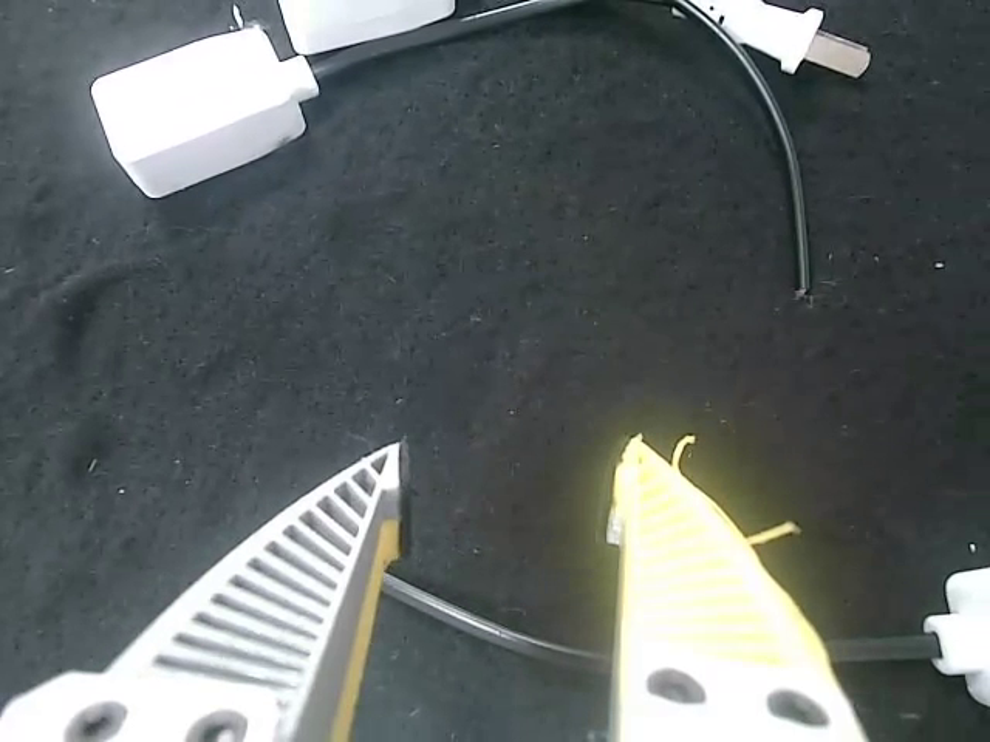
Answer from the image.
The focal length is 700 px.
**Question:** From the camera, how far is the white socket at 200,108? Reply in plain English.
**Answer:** Looking through the camera, the white socket at 200,108 is about 18.2cm away.

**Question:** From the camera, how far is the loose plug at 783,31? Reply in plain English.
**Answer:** Looking through the camera, the loose plug at 783,31 is about 18.3cm away.

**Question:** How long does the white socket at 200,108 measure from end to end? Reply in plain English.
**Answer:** Along its longest axis, the white socket at 200,108 measures 5.6cm.

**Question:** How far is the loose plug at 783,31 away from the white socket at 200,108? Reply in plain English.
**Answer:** Measured in 3D, the distance from the loose plug at 783,31 to the white socket at 200,108 is 15.2cm.

